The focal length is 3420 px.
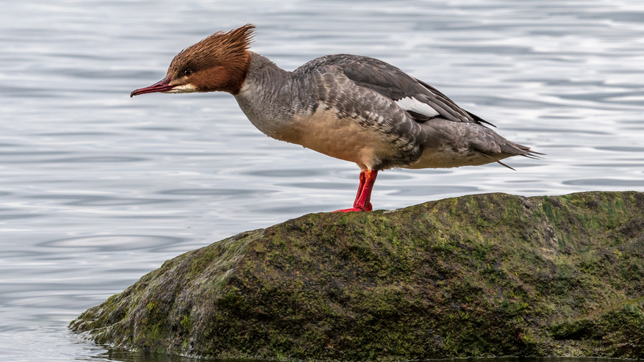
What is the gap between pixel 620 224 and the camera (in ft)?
50.6

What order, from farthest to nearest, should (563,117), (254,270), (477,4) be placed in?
1. (477,4)
2. (563,117)
3. (254,270)

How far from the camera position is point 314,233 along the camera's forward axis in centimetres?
1508

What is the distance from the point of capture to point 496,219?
15151 mm

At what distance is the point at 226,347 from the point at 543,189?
8.80 m

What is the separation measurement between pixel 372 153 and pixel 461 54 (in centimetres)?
1901

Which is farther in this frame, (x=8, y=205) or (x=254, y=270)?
(x=8, y=205)

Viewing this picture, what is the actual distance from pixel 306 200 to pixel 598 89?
26.5ft

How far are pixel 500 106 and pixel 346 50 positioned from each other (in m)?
5.09

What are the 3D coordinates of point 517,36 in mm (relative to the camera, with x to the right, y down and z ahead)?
(2099, -1558, 36846)

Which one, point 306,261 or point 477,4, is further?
point 477,4

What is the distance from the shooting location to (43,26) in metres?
38.2

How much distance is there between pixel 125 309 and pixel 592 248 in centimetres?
245

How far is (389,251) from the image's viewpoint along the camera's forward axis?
1496cm

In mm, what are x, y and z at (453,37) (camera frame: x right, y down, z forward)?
(1403, -1541, 36614)

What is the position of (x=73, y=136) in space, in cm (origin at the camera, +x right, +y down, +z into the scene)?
(-199, -36, 2739)

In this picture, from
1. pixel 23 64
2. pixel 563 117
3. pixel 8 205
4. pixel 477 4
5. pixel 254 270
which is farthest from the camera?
pixel 477 4

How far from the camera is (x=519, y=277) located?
15077 mm

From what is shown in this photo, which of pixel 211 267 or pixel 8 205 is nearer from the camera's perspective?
pixel 211 267

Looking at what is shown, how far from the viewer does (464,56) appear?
34.2 metres

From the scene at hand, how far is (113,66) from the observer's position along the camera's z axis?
33804mm

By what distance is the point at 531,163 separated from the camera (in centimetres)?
2541

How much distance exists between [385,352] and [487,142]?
1314 mm
